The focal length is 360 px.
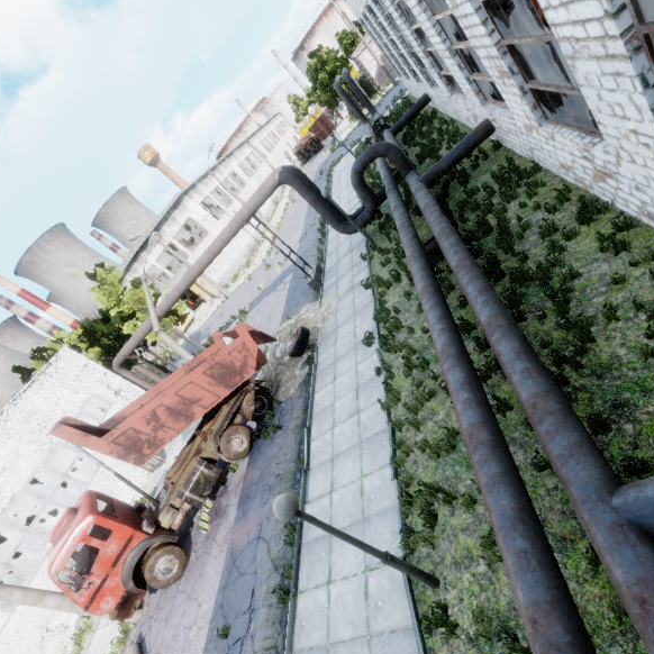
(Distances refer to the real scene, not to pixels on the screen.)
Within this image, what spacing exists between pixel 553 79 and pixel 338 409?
33.1 ft

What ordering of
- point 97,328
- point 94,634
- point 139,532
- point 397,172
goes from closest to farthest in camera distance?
point 139,532
point 94,634
point 397,172
point 97,328

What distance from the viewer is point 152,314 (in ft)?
66.1

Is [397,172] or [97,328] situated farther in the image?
[97,328]

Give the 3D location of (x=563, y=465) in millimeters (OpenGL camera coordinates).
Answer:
(2937, -1731, -4446)

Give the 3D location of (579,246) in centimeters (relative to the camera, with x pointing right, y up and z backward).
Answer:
(559, 177, -808)

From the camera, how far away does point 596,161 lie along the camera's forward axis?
24.1ft

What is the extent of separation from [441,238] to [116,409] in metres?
20.7

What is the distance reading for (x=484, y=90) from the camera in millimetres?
12180

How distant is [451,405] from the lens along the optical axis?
794 cm

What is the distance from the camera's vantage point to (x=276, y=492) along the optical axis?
10652mm

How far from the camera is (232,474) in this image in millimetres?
13440

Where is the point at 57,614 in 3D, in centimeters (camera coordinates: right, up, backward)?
(-1124, -1199, -1457)

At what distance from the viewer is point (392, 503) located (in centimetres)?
745

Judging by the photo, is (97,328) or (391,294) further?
(97,328)

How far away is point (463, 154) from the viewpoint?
44.4 feet

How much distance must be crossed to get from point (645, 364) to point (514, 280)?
11.5 feet

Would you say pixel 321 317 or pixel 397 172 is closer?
pixel 321 317

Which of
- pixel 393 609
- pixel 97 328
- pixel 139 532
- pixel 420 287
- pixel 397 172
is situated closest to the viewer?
pixel 393 609

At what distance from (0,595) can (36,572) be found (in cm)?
631

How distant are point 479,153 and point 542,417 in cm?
1300

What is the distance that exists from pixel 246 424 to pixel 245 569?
6.17 meters

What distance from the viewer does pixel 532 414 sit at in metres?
5.17
